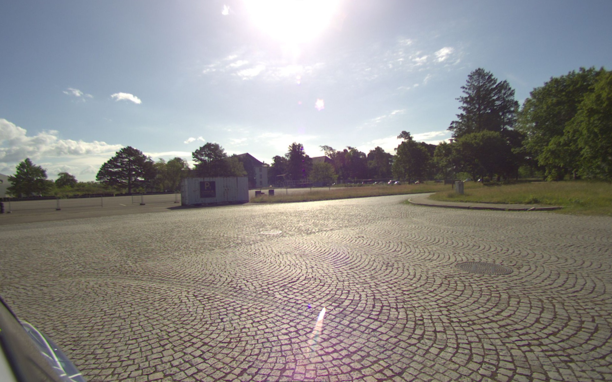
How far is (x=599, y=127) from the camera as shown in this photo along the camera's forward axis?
1008 inches

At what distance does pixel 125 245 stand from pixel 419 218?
10859 millimetres

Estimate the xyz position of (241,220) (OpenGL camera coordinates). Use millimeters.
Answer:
(-2930, -1434, -15512)

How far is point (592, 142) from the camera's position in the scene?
85.2 feet

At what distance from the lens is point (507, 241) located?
7618 millimetres

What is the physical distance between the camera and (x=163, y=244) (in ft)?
29.6

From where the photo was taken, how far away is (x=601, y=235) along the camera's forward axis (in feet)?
25.6

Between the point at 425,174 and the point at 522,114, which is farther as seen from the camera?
the point at 425,174

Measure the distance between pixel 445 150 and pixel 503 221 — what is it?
224 feet

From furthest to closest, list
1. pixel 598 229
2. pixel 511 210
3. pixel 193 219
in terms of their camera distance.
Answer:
pixel 193 219 > pixel 511 210 > pixel 598 229

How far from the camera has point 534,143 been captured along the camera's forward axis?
183 feet

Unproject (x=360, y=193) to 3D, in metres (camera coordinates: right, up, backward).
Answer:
(7.62, -0.40, -40.49)

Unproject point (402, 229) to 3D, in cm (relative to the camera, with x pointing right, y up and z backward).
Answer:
(324, -123, -1021)

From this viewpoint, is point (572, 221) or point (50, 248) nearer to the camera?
point (50, 248)

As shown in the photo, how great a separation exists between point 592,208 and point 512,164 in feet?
194

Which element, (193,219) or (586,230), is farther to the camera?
(193,219)

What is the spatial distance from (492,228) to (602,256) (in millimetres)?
3688

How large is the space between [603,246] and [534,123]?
57338 mm

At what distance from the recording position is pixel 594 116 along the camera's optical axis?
25095mm

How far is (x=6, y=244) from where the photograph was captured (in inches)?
420

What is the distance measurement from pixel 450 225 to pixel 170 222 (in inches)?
485

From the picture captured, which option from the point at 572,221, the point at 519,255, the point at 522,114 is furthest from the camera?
the point at 522,114

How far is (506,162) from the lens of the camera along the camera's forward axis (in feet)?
208
